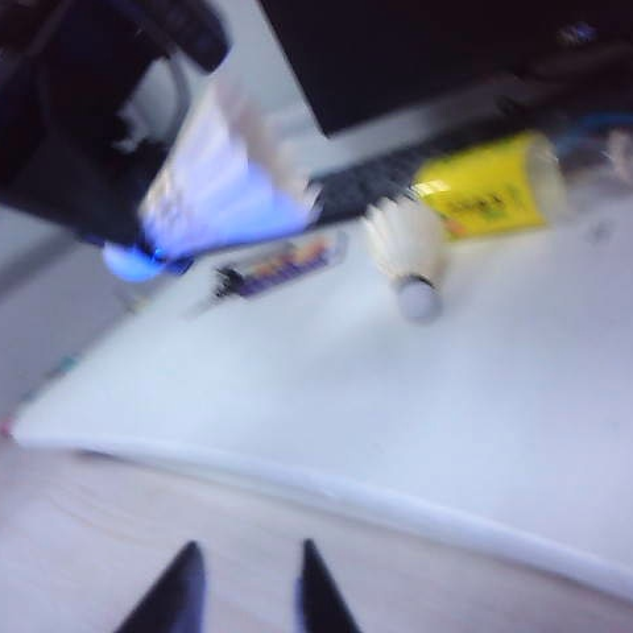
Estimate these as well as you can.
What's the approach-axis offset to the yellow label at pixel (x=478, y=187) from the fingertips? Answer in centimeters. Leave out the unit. 34.9
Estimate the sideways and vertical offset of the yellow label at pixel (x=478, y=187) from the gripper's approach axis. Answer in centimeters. 12.0 right, 6.4 down
